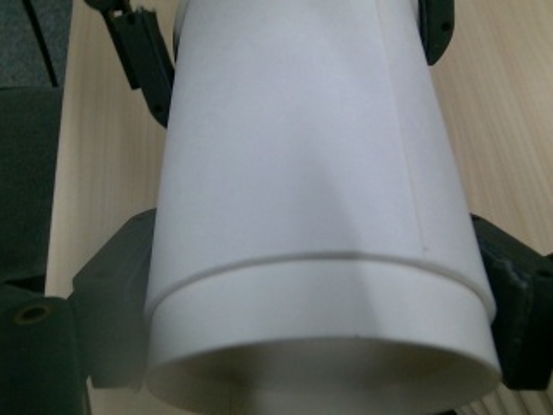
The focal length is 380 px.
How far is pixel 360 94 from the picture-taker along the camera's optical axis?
69 mm

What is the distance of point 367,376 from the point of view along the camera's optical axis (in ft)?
0.281

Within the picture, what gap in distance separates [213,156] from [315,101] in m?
0.021

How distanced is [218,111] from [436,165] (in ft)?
0.138

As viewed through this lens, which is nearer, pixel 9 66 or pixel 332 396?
pixel 332 396

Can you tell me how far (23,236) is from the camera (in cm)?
31.5

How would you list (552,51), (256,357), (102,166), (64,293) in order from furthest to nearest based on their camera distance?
(552,51) > (102,166) > (64,293) > (256,357)

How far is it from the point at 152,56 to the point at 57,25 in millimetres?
1224

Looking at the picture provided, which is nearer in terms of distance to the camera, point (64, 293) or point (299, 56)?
point (299, 56)

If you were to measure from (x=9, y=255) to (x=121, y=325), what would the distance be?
0.326 m

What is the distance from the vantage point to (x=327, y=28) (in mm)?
75

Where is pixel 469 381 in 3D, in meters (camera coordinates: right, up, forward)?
(0.038, -0.034, 0.075)

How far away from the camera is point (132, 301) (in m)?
0.068

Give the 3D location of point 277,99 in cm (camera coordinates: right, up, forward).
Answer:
(0.0, 2.0, 6.8)

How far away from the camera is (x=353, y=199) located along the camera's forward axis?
59 millimetres

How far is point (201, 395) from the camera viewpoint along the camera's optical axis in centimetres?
8.3

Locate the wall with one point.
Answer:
(317, 346)

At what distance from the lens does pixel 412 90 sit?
0.076 m
